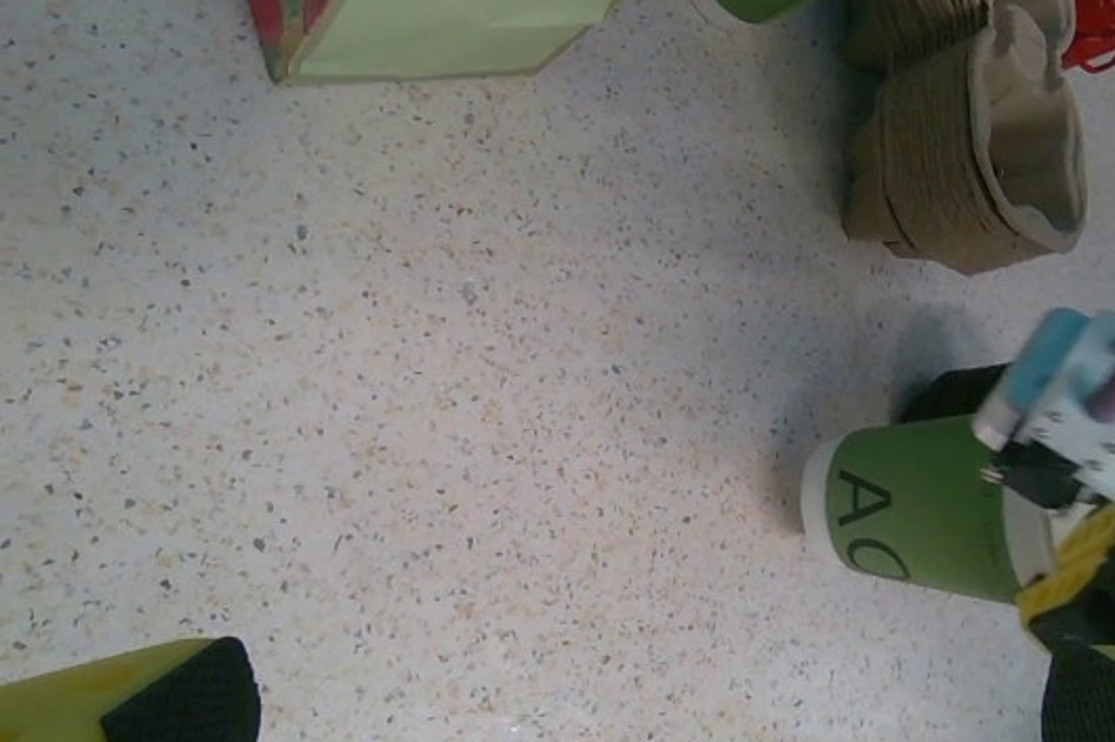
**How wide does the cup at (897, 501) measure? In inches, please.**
2.6 in

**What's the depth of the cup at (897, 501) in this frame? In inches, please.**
13.0 in

